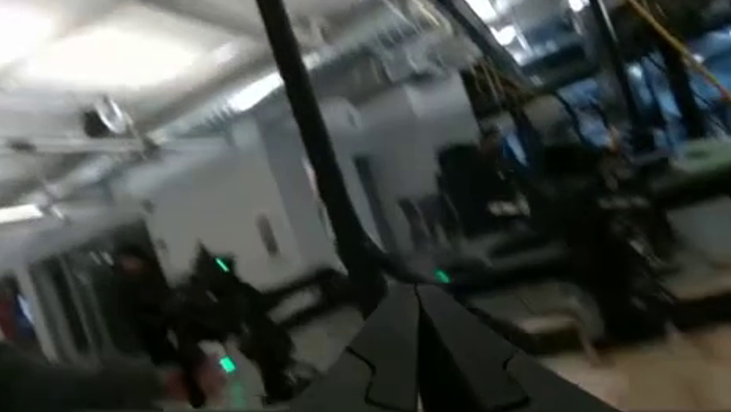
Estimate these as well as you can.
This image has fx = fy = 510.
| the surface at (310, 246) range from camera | 170.5 in |
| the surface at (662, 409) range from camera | 20.2 in |
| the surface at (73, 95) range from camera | 154.1 in |
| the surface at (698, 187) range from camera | 42.0 in |
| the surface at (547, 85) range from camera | 156.0 in |
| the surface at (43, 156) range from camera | 159.9 in |
